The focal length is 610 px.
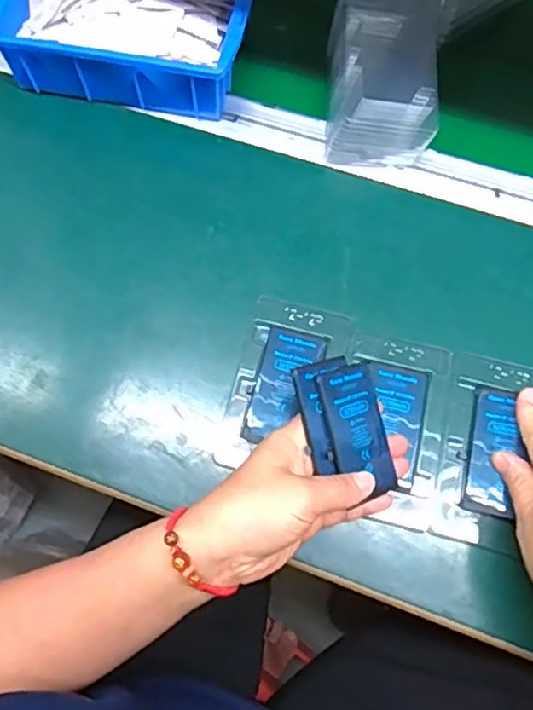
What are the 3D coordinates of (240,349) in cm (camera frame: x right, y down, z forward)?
(-2.0, -0.4, 44.9)

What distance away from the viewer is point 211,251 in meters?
0.47

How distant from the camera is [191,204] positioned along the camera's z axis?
1.599 feet

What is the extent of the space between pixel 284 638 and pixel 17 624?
2.065 feet

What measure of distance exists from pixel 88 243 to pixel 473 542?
359mm

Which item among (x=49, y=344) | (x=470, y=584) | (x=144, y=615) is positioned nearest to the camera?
(x=144, y=615)

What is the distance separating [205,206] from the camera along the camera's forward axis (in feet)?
1.60

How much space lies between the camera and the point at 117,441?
43.7cm

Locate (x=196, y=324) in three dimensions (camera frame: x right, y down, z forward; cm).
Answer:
(-5.3, -2.4, 45.8)

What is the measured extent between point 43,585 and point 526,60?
0.89 m

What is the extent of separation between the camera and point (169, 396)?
17.48 inches

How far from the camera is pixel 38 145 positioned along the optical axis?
503mm

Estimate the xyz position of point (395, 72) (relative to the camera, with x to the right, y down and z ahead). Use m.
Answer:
(0.101, -0.223, 0.471)

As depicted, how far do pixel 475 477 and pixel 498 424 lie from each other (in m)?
0.04

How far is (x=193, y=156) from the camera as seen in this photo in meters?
0.50

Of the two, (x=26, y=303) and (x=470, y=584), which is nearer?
(x=470, y=584)

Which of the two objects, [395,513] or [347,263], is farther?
[347,263]

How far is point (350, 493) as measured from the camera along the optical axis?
1.217ft

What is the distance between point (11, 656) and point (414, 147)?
453 mm

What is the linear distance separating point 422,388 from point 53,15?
0.42 meters

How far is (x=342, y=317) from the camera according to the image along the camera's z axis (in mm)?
453

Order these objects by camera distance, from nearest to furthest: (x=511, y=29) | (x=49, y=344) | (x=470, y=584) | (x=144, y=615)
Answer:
(x=144, y=615), (x=470, y=584), (x=49, y=344), (x=511, y=29)

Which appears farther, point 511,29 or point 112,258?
point 511,29
